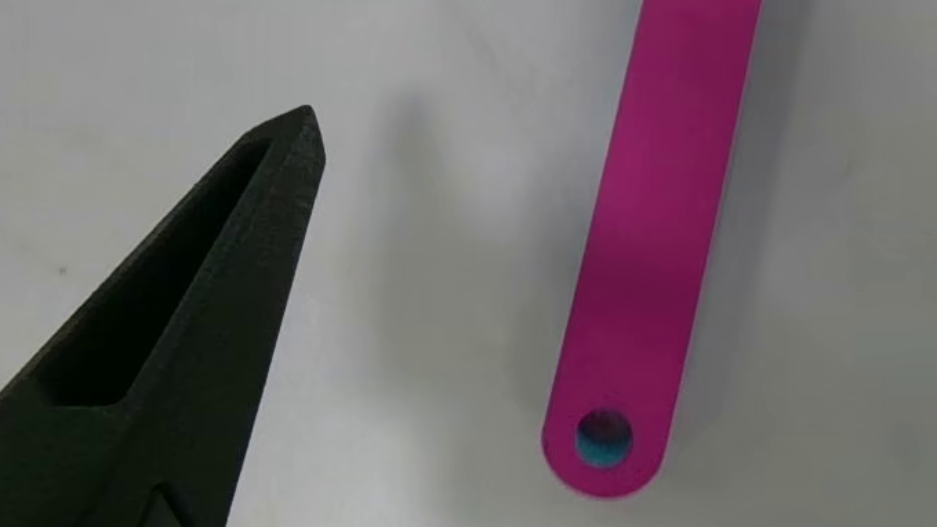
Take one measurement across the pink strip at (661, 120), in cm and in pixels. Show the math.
Real size: about 2.0 cm
Endpoints: (618, 111), (733, 137)
Size in pixels = sqrt((733 - 618)^2 + (137 - 111)^2) = 118 px
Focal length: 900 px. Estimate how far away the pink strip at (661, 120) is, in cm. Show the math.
Distance from the camera = focal length * real size / size in pixels = 900 * 2.0 / 118 = 15.3 cm
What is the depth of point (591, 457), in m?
0.143
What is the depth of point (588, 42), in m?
0.168
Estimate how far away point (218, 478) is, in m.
0.093
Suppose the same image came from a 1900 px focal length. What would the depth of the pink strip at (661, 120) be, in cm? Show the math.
Distance from the camera = focal length * real size / size in pixels = 1900 * 2.0 / 118 = 32.2 cm
